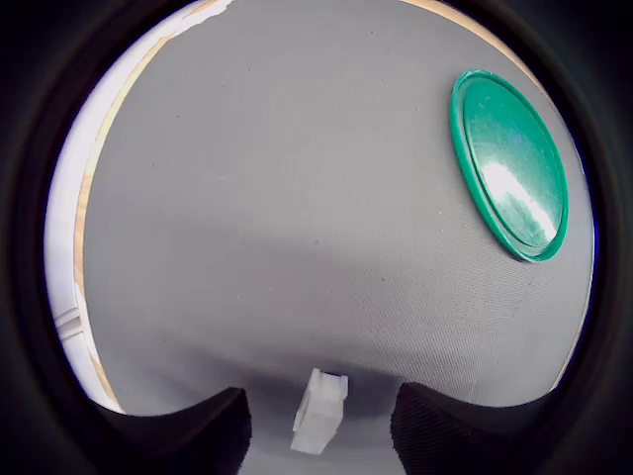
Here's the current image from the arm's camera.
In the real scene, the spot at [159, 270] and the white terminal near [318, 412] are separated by 7.3 cm, point to point.
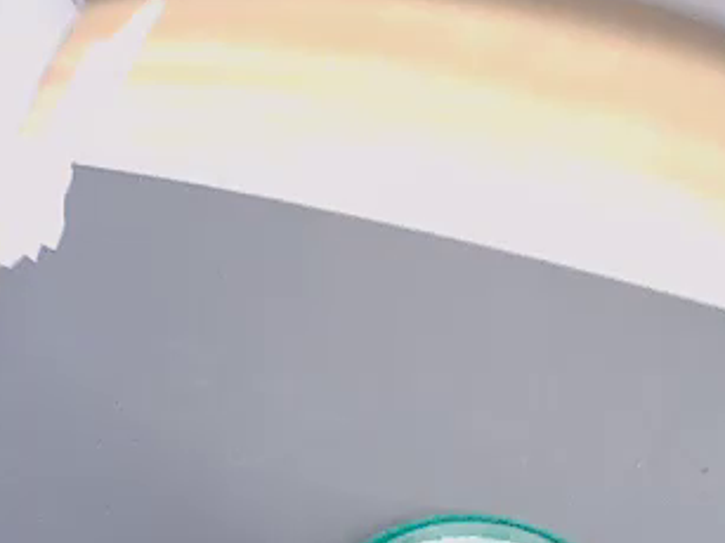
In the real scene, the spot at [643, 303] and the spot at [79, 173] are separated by 19.8 cm, point to point.
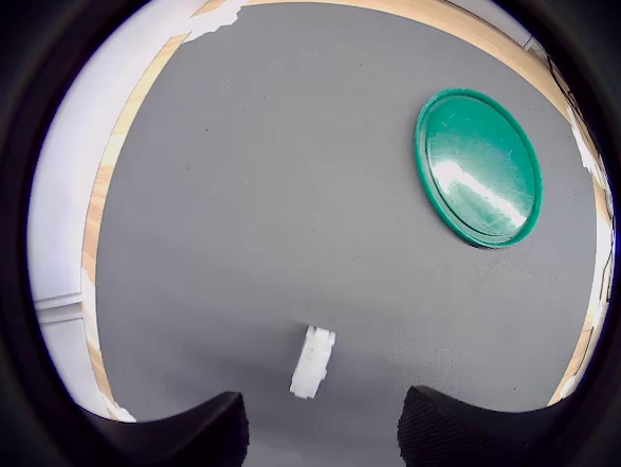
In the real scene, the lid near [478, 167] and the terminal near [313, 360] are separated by 11.3 cm, point to point.
